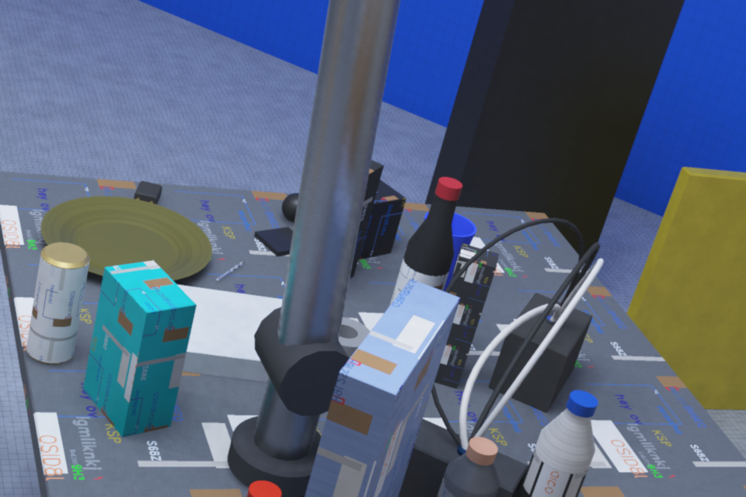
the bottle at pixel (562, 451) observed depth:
1.44 metres
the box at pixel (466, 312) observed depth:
1.70 metres
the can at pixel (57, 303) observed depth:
1.55 metres
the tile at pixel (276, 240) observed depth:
1.96 metres
